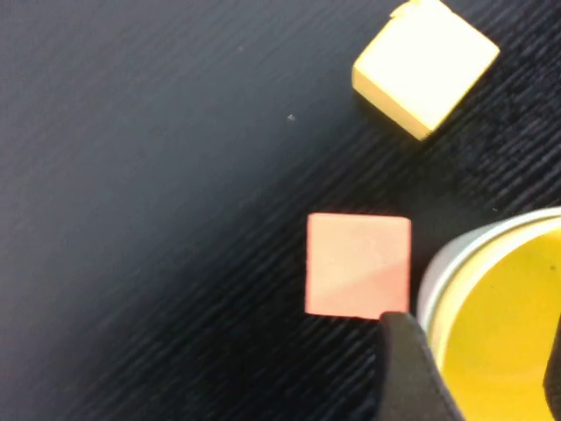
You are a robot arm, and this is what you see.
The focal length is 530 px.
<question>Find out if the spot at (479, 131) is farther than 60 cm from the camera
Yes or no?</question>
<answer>No</answer>
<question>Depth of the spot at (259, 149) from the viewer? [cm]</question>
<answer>25.5 cm</answer>
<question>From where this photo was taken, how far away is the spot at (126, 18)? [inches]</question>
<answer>10.7 in</answer>
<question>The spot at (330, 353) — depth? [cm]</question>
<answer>24.4 cm</answer>
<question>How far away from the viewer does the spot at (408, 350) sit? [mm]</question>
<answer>94 mm</answer>
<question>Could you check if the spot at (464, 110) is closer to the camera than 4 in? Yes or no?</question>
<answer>No</answer>
